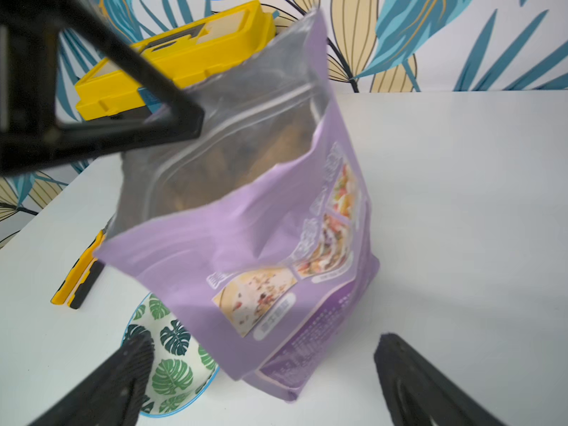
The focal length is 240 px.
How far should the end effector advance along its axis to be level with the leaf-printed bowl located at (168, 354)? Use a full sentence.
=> Along the gripper's pointing direction, the leaf-printed bowl located at (168, 354) lies ahead of the fingertips by 108 millimetres.
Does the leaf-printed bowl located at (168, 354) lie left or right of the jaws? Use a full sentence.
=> To center on the leaf-printed bowl located at (168, 354), the arm must translate left.
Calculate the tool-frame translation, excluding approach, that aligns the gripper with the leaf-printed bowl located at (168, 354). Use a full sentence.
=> To center the leaf-printed bowl located at (168, 354) on the tool axis, the gripper moves 109 millimetres left and 167 millimetres down.
